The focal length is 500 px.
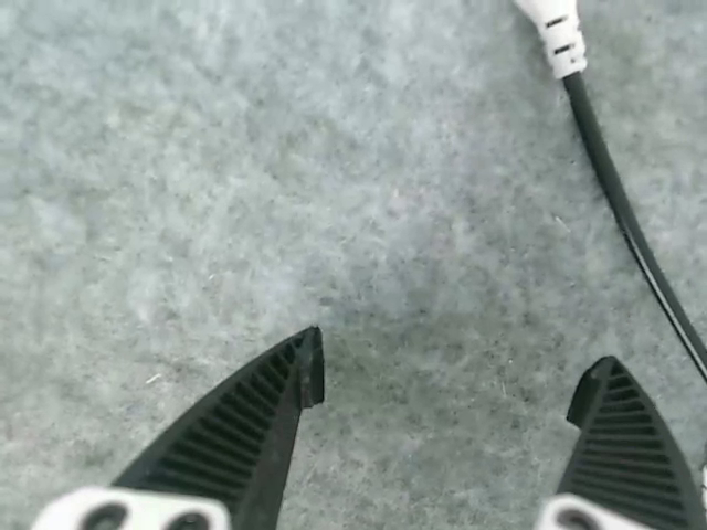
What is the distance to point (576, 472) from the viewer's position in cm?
8.6

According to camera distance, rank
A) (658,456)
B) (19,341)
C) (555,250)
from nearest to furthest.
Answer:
(658,456)
(19,341)
(555,250)

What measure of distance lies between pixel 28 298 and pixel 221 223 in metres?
0.051

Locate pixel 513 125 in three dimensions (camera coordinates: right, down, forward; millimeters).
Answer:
(47, -38, 142)

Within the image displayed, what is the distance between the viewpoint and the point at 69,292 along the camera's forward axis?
0.415 feet

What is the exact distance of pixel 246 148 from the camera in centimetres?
13.1

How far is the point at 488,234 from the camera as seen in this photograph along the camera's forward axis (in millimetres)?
143

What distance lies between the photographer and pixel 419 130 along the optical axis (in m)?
0.138

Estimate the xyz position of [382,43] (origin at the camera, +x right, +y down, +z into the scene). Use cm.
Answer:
(0.9, -5.8, 13.4)

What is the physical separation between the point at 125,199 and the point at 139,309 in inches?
1.12

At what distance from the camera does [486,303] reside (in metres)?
0.145

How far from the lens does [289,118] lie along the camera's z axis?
13.2 cm

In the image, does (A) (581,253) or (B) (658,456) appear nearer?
(B) (658,456)

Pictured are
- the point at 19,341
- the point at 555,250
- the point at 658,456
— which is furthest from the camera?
the point at 555,250

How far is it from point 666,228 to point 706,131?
0.032 metres

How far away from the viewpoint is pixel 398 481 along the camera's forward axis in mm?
145

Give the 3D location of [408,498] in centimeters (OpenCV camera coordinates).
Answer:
(1.7, 6.9, 14.6)

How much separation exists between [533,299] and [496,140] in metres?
0.047

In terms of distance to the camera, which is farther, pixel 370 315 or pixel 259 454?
pixel 370 315

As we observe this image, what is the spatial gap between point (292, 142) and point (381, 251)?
0.124 ft

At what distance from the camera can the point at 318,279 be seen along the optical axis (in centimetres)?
13.6

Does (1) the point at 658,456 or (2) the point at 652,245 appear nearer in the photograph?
(1) the point at 658,456
